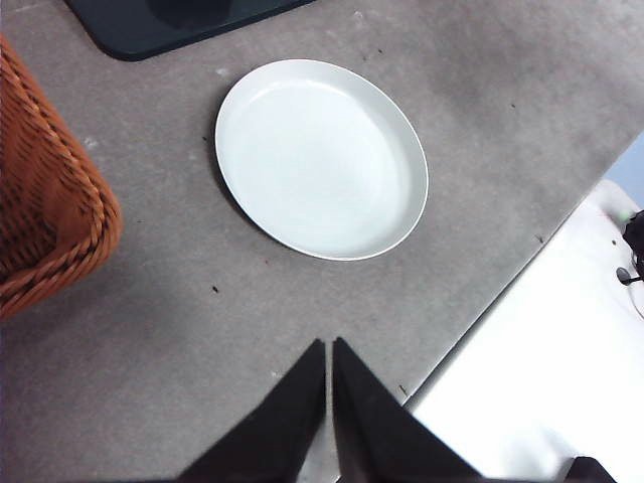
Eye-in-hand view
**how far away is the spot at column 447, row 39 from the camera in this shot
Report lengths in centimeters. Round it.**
Around 52 cm.

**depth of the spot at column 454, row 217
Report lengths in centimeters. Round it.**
The depth is 43 cm.

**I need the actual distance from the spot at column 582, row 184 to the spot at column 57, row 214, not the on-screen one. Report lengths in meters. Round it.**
~0.51 m

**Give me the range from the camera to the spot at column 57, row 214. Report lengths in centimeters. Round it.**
The spot at column 57, row 214 sits about 28 cm away.

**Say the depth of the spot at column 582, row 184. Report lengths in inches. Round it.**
About 20 in from the camera.

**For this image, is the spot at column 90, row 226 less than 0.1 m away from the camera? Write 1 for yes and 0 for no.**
0

